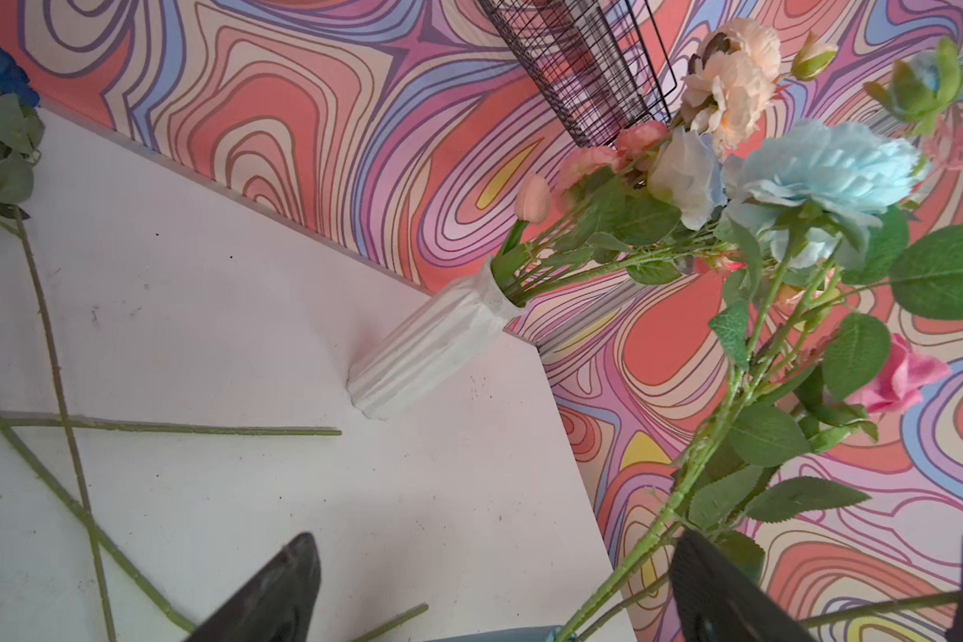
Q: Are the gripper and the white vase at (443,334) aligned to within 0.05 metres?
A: no
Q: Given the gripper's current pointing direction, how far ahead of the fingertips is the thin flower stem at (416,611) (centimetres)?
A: The approach depth from the fingertips to the thin flower stem at (416,611) is about 18.7 centimetres.
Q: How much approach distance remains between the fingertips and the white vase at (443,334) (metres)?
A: Along where the gripper points, the separation between its tips and the white vase at (443,334) is 0.314 metres.
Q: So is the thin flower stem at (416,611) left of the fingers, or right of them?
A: To line up with the thin flower stem at (416,611), the gripper must shift left.
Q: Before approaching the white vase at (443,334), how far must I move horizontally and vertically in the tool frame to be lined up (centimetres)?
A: To center the white vase at (443,334) on the tool axis, the gripper moves 5.5 centimetres to the left and 10.7 centimetres down.
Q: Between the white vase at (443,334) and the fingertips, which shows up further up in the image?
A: The white vase at (443,334) is further up in the image.
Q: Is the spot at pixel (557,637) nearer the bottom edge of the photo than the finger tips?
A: Yes.
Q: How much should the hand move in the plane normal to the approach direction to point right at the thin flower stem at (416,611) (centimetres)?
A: Aligning the claw with the thin flower stem at (416,611) in the gripper's own frame takes 8.3 centimetres to the left and 34.9 centimetres down.
